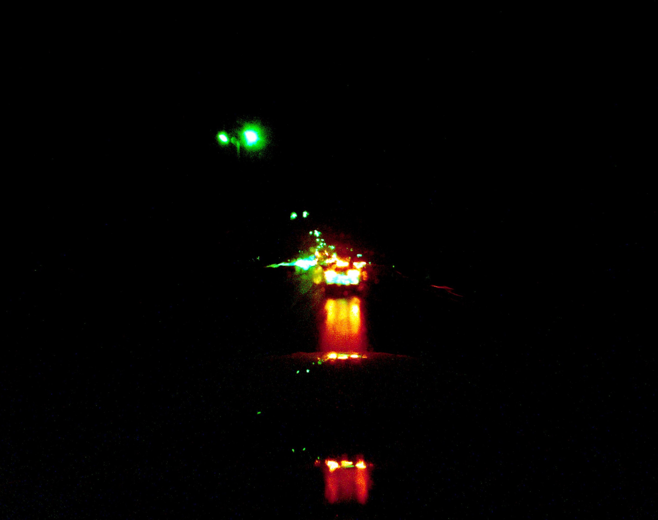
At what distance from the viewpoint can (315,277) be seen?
253ft

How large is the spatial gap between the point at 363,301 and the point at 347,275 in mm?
2692

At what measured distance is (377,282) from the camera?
16.2 metres

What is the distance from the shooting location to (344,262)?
39.1ft

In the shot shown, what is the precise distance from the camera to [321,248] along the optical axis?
77.4m

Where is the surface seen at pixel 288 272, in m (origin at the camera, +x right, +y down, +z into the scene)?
(-5.60, 1.69, 30.62)

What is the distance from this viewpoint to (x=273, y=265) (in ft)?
86.0

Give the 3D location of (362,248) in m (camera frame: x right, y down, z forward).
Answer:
(8.57, -2.98, 73.90)

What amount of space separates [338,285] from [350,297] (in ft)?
2.64

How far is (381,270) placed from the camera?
3095cm

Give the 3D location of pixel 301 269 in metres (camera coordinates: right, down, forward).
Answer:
(-5.34, 1.70, 40.62)

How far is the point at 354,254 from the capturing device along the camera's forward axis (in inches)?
2917

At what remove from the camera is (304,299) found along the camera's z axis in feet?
31.8

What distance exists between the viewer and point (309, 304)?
8474 mm
